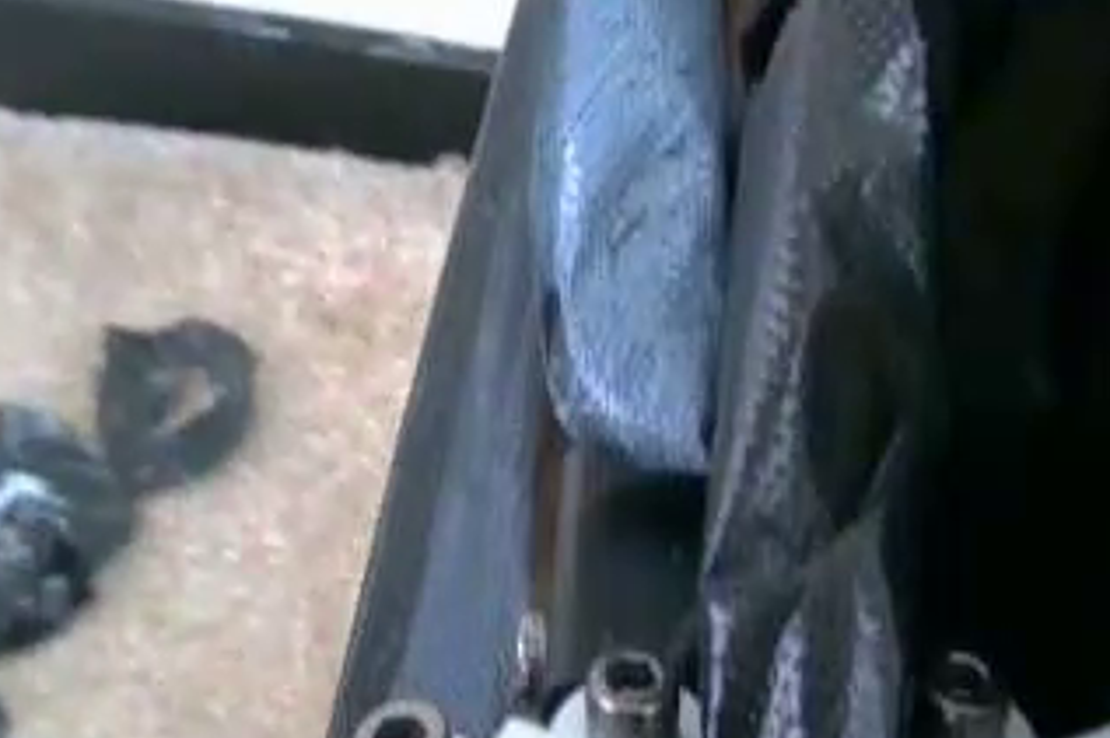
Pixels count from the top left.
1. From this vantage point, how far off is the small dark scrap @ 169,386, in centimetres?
45.2
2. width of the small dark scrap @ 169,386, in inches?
2.3
